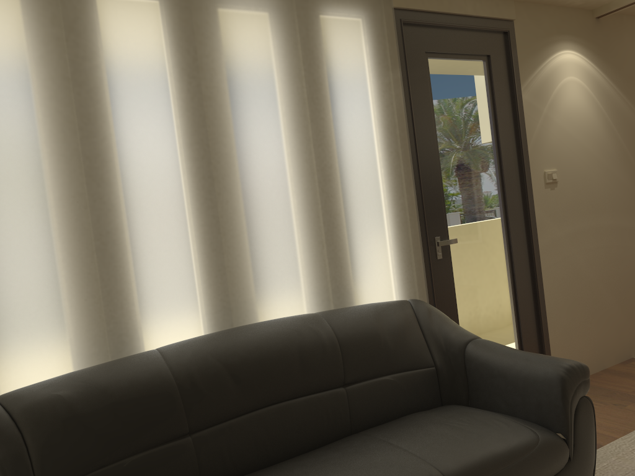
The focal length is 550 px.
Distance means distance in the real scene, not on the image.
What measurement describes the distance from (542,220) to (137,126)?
8.72 feet

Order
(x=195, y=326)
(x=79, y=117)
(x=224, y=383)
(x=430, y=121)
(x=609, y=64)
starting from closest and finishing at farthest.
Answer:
(x=224, y=383)
(x=79, y=117)
(x=195, y=326)
(x=430, y=121)
(x=609, y=64)

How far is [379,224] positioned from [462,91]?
1.11 metres

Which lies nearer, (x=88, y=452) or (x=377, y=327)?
(x=88, y=452)

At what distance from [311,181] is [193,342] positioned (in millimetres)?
1025

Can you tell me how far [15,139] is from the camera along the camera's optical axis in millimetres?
2125

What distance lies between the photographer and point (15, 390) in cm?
193

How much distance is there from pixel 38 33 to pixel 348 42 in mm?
1488

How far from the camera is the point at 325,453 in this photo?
2.08 m

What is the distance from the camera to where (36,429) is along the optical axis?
1.82m

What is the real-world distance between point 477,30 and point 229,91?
1.78m

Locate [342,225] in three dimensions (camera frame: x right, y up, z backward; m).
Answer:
(0.13, 0.07, -2.86)

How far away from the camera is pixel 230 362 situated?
7.00 ft

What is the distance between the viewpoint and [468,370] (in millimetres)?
2556

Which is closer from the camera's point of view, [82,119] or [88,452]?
[88,452]

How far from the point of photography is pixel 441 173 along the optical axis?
10.9 feet

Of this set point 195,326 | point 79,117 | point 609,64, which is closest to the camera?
point 79,117

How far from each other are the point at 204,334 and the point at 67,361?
0.57m

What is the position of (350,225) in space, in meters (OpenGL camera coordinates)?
(0.17, 0.07, -2.89)

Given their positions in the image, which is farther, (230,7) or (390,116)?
(390,116)

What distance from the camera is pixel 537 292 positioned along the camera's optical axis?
3634mm

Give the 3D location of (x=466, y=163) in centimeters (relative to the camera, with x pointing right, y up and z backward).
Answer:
(93, 47, -342)

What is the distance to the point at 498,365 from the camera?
241cm
